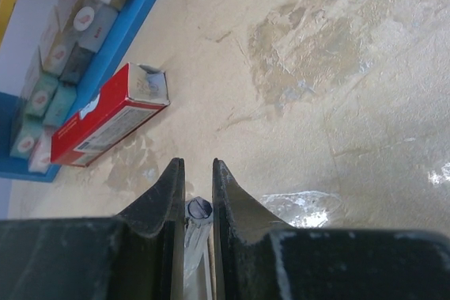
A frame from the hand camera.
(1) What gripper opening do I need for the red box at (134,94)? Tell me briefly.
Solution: My estimate is 51 millimetres.
